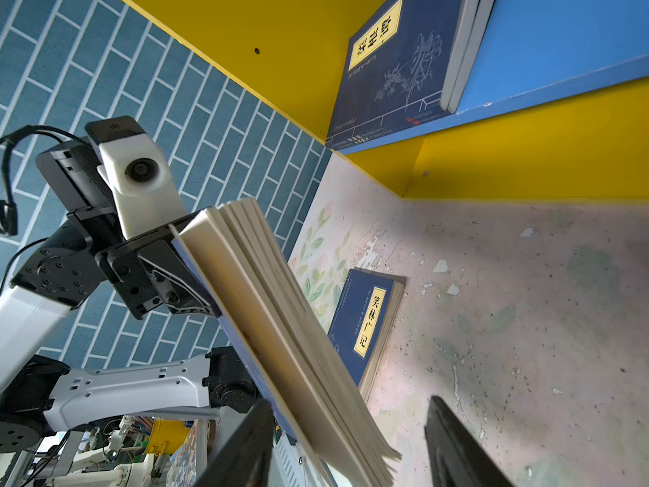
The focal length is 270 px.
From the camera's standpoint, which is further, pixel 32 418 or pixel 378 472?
pixel 32 418

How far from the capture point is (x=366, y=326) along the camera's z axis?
0.386 meters

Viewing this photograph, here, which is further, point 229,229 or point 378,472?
point 229,229

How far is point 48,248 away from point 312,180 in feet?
2.049

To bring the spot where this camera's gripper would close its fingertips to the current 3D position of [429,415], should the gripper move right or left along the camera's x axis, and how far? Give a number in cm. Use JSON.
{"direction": "right", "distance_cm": 2.6}

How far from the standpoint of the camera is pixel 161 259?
0.201 metres

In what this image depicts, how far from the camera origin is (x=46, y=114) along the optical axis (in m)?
0.573

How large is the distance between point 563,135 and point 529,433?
0.262 metres

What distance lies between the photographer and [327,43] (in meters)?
0.346

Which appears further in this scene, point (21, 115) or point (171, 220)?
point (21, 115)

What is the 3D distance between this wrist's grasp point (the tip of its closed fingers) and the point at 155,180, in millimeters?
190

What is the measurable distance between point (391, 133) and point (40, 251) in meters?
0.328

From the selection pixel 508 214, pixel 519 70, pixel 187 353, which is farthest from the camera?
pixel 187 353

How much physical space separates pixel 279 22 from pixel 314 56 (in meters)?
0.048

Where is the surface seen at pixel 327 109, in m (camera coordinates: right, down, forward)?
(0.007, -0.159, 0.357)

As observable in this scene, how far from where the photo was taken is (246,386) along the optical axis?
1.454 ft

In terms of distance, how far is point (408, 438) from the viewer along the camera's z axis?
0.291m

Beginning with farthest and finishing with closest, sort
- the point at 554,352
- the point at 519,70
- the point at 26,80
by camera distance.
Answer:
1. the point at 26,80
2. the point at 554,352
3. the point at 519,70

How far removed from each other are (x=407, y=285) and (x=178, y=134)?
60.8 cm

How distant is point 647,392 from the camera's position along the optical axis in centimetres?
16.3

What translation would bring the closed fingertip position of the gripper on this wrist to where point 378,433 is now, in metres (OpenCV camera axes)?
(0.021, 0.034, 0.039)

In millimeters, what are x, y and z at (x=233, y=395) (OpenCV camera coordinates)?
(-137, 217, 421)

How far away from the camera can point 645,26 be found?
12.0cm

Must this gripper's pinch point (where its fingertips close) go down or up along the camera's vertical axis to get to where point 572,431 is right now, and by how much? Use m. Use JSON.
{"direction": "down", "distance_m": 0.078}

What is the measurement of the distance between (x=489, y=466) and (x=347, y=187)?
59.3 centimetres

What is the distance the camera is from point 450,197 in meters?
0.354

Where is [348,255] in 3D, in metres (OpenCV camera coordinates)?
(0.048, 0.024, 0.522)
